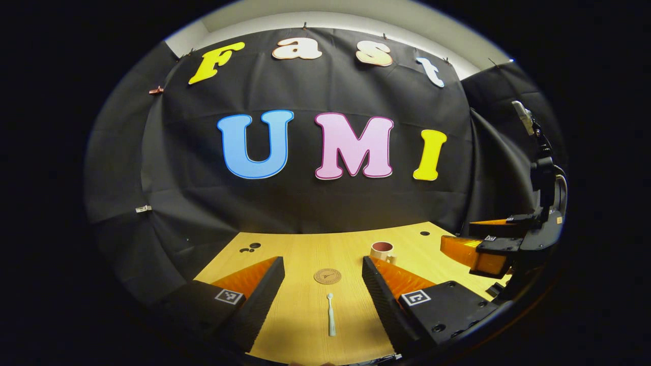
Judging by eye, the round coaster @ [327, 276] is 451 millimetres from the camera.
Seen from the camera, the spot at [381, 183] lies at a depth of 726 millimetres.
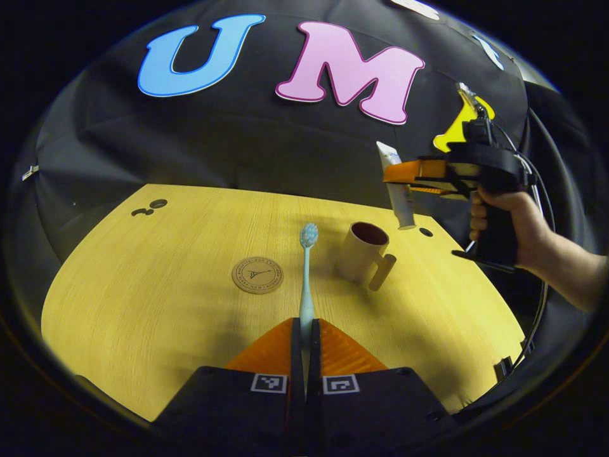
Judging by eye, the coaster @ [257, 275] is 330 millimetres from the camera.
Seen from the camera, the cup @ [364, 252] lies at a depth of 319 millimetres.
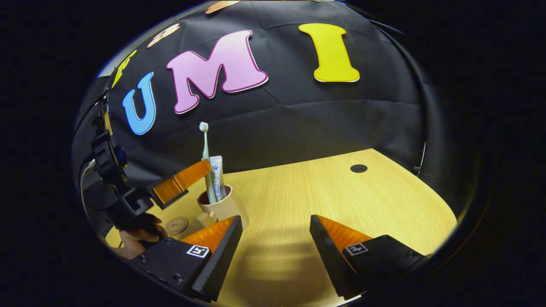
Judging by eye, the cup @ [221, 204] is 191 millimetres from the camera.
Seen from the camera, the toothpaste @ [217, 179] lies at a depth of 227 millimetres.
